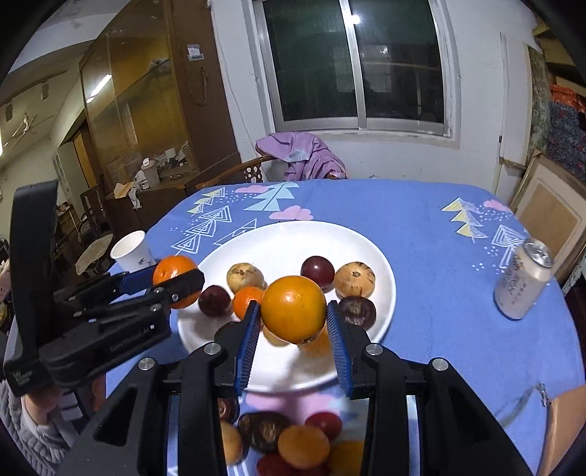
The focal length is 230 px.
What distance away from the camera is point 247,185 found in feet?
1.975

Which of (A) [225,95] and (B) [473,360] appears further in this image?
(A) [225,95]

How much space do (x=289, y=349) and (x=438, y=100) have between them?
57.51 inches

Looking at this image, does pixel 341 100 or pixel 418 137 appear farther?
pixel 341 100

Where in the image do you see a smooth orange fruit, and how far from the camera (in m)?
(293, 308), 0.112 m

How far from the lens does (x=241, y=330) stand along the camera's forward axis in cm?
9.2

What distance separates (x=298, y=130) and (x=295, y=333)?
1.484 meters

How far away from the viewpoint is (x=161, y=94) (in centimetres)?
94.0

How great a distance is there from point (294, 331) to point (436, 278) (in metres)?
0.240

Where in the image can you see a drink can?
(522, 280)

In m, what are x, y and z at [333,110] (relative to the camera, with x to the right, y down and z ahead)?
(0.244, -0.866, 1.197)

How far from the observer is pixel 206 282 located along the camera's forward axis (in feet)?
0.974

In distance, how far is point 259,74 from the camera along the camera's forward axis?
1.065 m

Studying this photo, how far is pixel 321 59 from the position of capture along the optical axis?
3.258 ft

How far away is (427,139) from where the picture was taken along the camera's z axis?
40.22 inches

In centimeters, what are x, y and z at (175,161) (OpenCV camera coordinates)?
(-85.7, -63.5, 137.1)

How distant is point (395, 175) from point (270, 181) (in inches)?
31.33

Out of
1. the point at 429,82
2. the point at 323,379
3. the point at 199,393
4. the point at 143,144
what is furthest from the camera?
the point at 143,144

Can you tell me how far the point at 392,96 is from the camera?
1.001 meters
